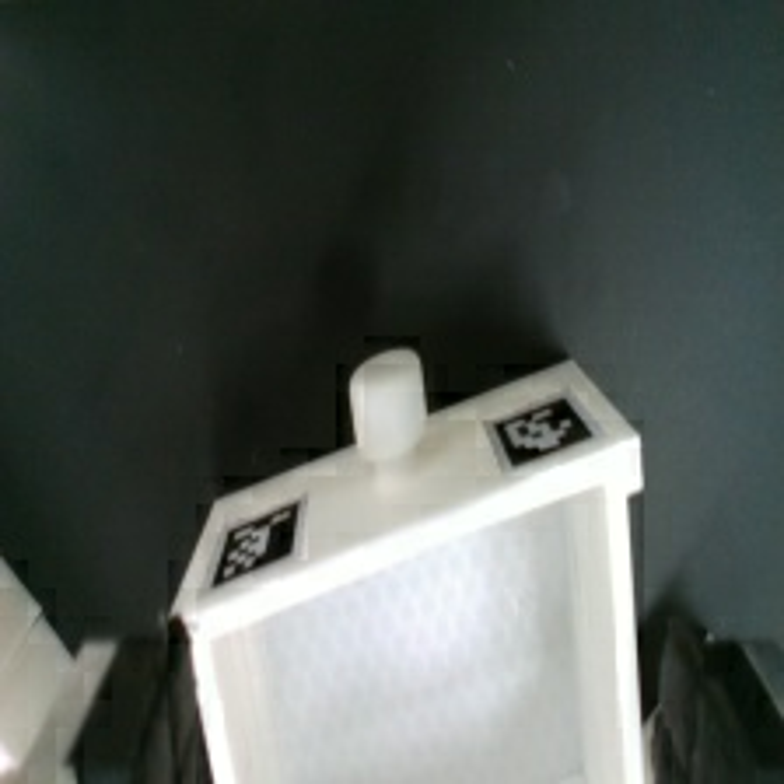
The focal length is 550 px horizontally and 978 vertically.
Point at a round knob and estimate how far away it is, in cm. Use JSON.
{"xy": [386, 400], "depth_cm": 13.5}
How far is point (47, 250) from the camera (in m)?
0.152
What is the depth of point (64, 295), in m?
0.154
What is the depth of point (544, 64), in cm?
15.3
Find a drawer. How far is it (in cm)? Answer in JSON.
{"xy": [456, 498], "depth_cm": 13.2}
